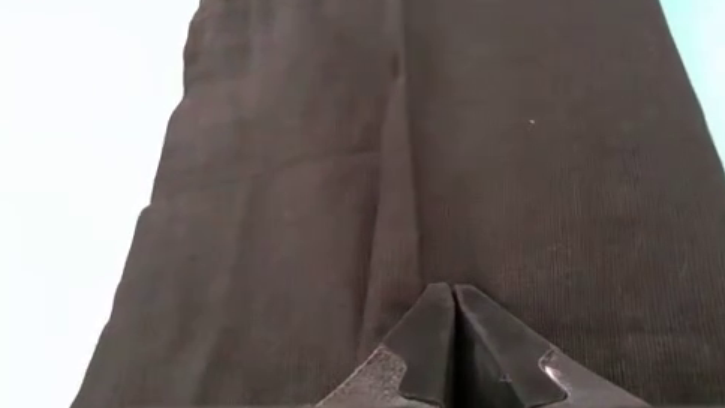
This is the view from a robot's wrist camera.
Which of the two, the spot at column 325, row 80 or the spot at column 417, row 233, is further from the camera? Tell me briefly.
I'd go with the spot at column 325, row 80.
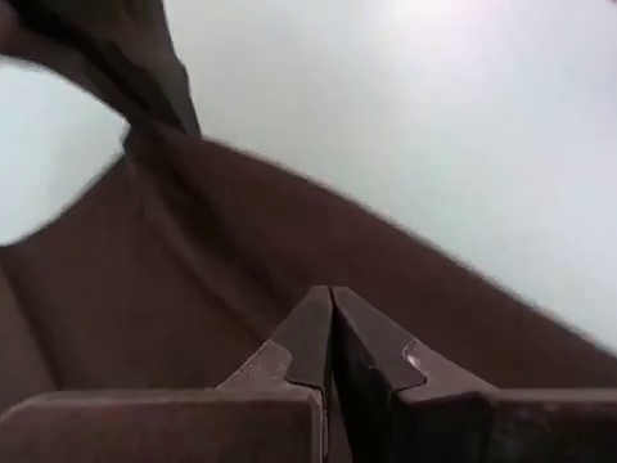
Which of the two, the spot at column 507, row 192 or the spot at column 228, row 116, is further from the camera? Tell me briefly.
I'd go with the spot at column 228, row 116.
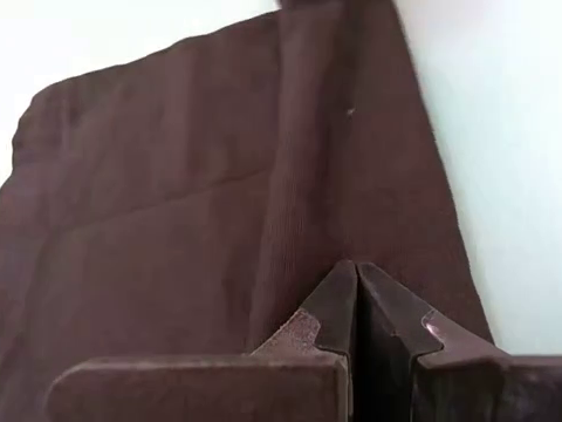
Which of the two, the spot at column 178, row 162 or the spot at column 393, row 258, is further from the camera? Tell me briefly.
I'd go with the spot at column 178, row 162.
